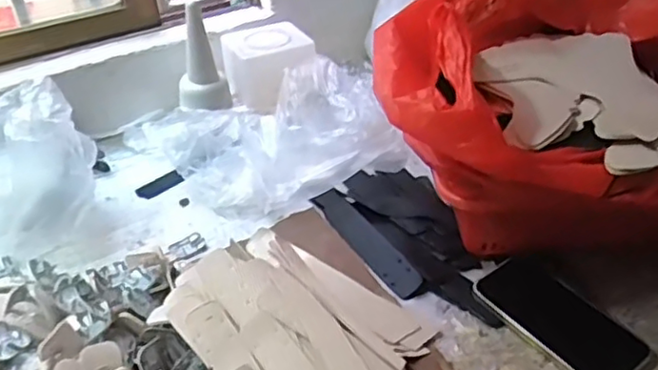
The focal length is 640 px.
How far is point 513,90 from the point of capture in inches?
25.17

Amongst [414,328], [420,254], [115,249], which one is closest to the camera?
[414,328]

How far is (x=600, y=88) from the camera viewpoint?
0.631 m

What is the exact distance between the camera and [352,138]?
0.720 m

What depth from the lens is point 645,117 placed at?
23.01 inches

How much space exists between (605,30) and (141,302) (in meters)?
0.593

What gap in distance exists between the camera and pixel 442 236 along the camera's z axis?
0.693 metres

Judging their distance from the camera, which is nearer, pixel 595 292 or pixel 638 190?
pixel 638 190

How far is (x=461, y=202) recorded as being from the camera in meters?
0.606

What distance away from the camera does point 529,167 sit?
20.24 inches

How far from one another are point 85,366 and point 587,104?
0.511 meters

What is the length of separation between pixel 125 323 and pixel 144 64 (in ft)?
1.522

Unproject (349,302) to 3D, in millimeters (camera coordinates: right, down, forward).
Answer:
(21, 112, 611)

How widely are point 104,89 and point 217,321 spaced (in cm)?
48.6

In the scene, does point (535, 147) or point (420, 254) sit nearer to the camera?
point (535, 147)

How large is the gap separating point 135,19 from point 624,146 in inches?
27.77

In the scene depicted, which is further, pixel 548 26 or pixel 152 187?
pixel 152 187

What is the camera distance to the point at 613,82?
63.4 cm

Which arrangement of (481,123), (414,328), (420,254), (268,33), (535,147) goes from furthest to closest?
(268,33), (420,254), (414,328), (535,147), (481,123)

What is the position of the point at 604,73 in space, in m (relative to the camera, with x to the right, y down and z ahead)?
(0.287, -0.116, 0.651)

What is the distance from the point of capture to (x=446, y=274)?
25.64 inches

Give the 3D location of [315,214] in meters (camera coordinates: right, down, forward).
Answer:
(-0.015, 0.035, 0.775)

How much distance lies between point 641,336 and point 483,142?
258 millimetres
